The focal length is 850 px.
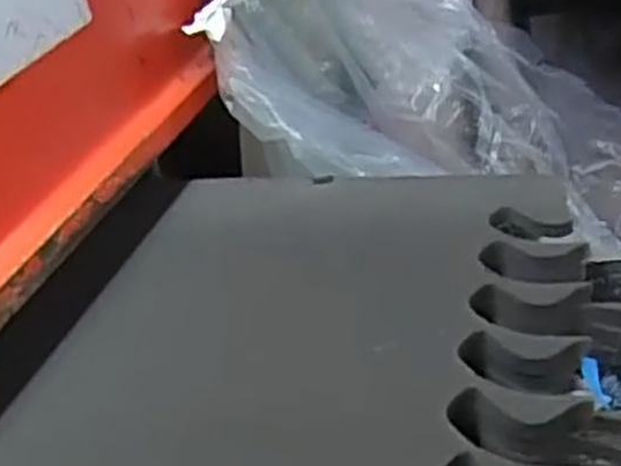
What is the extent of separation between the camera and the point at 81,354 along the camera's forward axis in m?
0.605

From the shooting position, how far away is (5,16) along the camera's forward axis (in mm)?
606

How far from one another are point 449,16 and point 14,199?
1.613 ft

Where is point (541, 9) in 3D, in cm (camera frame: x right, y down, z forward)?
(54.2, -52.5, 193.6)

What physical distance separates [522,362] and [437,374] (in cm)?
5.6

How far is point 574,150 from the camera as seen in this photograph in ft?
3.188

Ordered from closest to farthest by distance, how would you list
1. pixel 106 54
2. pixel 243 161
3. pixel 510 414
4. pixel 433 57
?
pixel 510 414 → pixel 106 54 → pixel 243 161 → pixel 433 57

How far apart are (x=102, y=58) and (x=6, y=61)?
12.3 centimetres

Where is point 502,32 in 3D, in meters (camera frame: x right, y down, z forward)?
(0.213, -0.222, 0.921)

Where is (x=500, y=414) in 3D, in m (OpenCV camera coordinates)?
(0.113, 0.108, 0.503)

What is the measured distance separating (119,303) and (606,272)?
399 mm

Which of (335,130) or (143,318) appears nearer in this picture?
(143,318)

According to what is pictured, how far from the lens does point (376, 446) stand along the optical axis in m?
0.528

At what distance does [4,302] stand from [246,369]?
6.40 inches

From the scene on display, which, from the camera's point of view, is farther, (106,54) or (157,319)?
(106,54)

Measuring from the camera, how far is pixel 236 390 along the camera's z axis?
1.903 ft

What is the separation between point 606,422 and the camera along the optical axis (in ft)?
1.640

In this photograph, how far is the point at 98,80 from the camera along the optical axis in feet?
2.403

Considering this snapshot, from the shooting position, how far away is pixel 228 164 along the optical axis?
806 millimetres

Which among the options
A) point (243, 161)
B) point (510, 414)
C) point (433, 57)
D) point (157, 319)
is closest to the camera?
point (510, 414)

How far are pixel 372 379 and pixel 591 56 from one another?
1.368 metres

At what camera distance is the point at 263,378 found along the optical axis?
0.580m

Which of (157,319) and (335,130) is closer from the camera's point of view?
(157,319)
